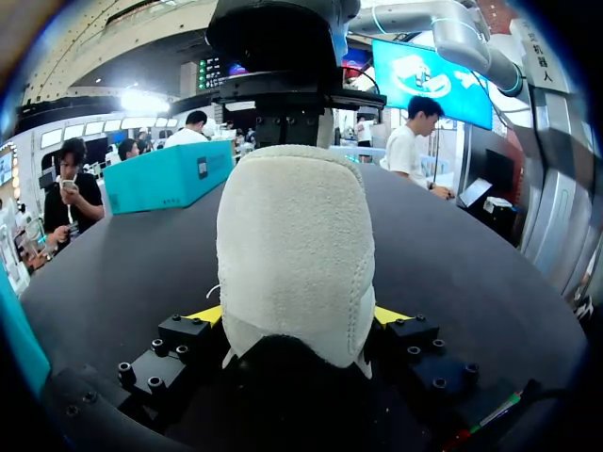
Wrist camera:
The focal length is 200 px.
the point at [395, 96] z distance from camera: 1134 mm
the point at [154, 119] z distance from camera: 4274 mm
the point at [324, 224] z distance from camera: 67 mm
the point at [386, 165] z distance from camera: 1079 mm
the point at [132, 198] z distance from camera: 368 mm
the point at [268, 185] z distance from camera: 67 mm
